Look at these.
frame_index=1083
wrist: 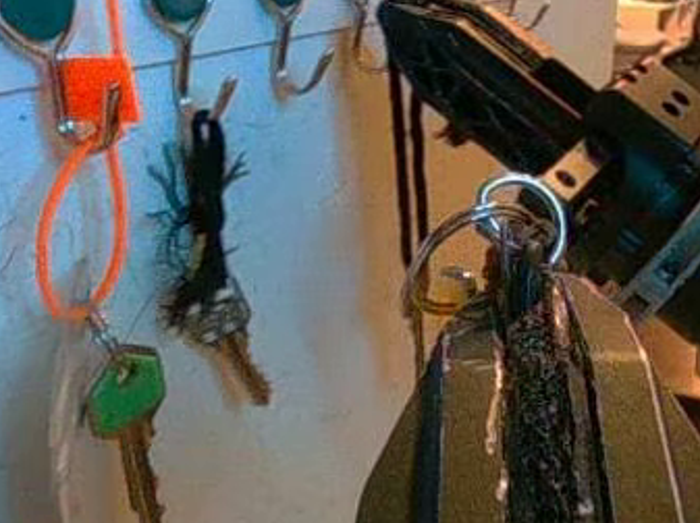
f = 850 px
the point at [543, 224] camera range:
11.7 centimetres.
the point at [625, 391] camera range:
8.1 centimetres.
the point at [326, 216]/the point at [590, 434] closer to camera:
The point at [590, 434].
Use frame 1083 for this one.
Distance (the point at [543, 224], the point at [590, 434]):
4.5 centimetres.
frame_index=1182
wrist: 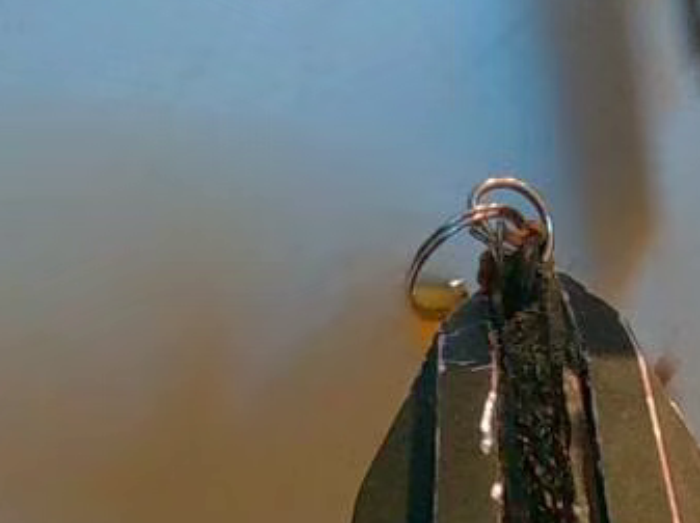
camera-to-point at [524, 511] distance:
7.2 centimetres.
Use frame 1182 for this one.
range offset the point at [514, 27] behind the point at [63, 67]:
2.8 centimetres.
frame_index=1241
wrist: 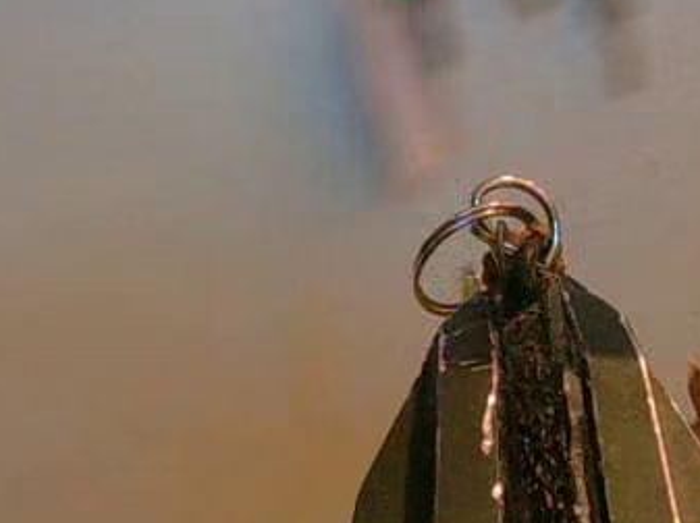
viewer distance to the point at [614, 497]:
6.9 centimetres.
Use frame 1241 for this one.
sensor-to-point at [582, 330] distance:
8.7 centimetres.
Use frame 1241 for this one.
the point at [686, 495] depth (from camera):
7.0 centimetres.
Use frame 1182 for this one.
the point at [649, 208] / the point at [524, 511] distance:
10.2 centimetres.
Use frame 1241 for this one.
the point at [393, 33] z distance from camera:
30.8 centimetres.
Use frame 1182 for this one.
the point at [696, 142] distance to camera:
15.9 centimetres.
